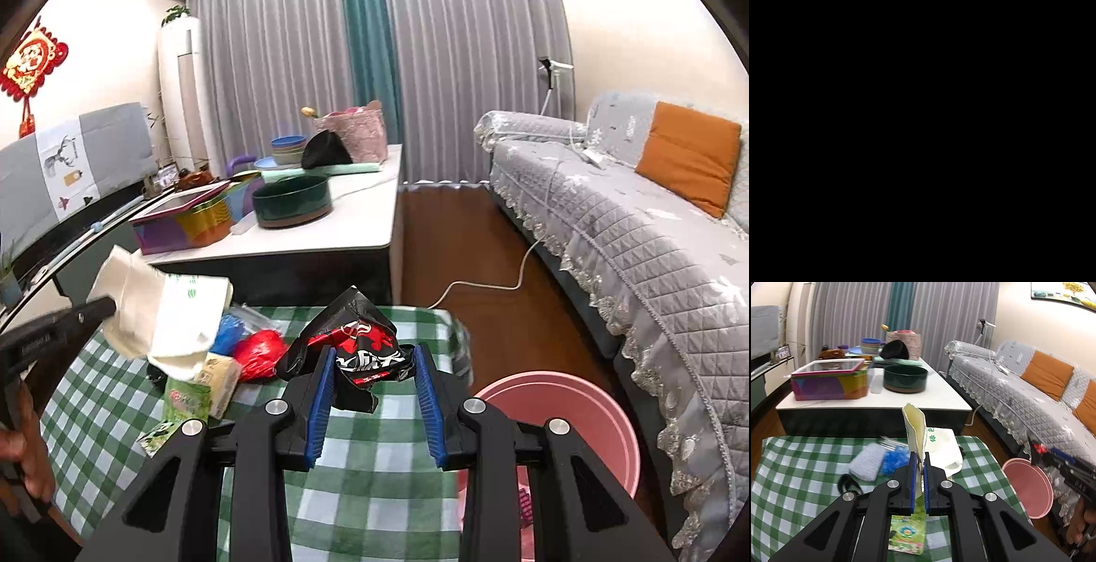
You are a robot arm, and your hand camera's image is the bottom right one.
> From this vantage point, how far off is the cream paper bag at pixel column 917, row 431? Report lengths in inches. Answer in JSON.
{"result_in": 5.1}
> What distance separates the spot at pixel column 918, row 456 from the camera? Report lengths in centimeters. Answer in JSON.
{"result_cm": 11.8}
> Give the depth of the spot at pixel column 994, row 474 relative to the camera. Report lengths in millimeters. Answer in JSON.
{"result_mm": 332}
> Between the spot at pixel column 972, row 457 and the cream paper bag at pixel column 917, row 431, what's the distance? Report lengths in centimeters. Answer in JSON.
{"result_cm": 29.9}
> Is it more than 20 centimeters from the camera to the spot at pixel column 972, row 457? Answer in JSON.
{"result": true}
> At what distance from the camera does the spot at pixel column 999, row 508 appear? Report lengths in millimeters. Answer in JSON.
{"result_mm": 52}
